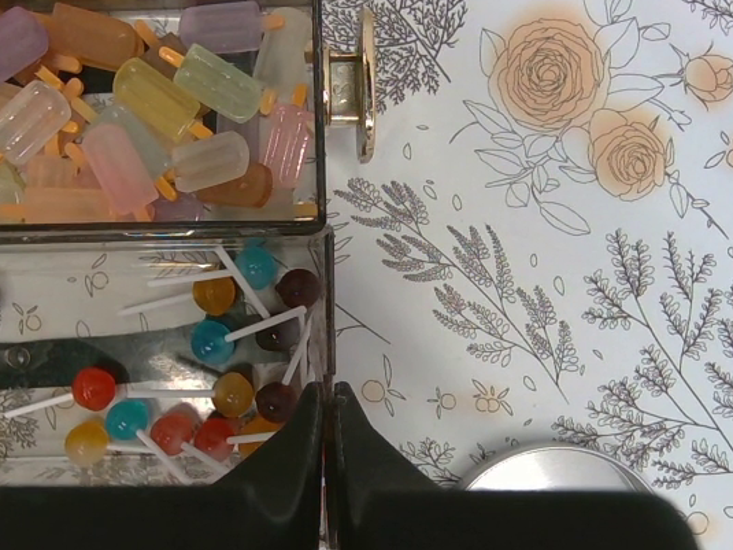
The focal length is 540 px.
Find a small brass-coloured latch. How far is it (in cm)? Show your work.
Pixel: (348, 72)
Edges: (324, 85), (374, 84)
Apparent size = sqrt((374 - 324)**2 + (85 - 84)**2) = 50 px
Physical size ~ 1.6 cm
Depth = focal length * physical size / apparent size = 540 * 1.6 / 50 = 17.3 cm
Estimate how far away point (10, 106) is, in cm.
16.9
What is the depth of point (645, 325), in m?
0.195
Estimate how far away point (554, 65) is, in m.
0.185
